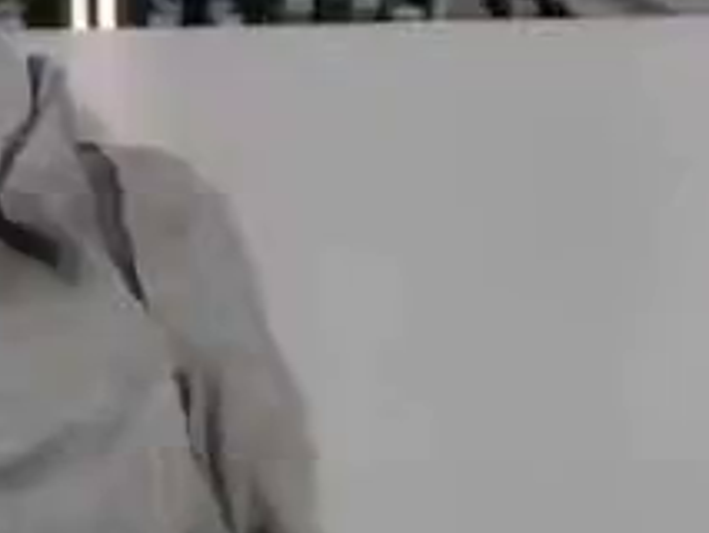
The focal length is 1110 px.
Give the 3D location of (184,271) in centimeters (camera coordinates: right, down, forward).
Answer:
(-5.2, 0.1, 33.5)

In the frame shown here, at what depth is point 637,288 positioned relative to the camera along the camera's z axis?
0.367 meters

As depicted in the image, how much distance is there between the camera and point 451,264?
36.8 cm

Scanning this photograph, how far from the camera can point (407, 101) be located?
50.0 centimetres

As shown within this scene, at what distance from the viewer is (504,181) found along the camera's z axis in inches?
16.95

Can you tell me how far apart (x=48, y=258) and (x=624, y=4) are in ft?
2.001

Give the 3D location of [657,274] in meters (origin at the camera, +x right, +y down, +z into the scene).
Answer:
(0.091, 0.004, 0.376)

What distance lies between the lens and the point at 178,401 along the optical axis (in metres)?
0.273

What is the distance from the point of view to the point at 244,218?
15.09 inches

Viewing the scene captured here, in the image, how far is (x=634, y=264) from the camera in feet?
1.252

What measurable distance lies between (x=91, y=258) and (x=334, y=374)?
0.261 ft

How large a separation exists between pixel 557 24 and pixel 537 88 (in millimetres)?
103

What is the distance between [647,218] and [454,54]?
0.178 m

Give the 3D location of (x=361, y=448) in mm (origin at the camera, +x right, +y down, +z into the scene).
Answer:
(0, 45, 276)

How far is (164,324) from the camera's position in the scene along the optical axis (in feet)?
0.999

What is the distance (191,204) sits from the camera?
371mm
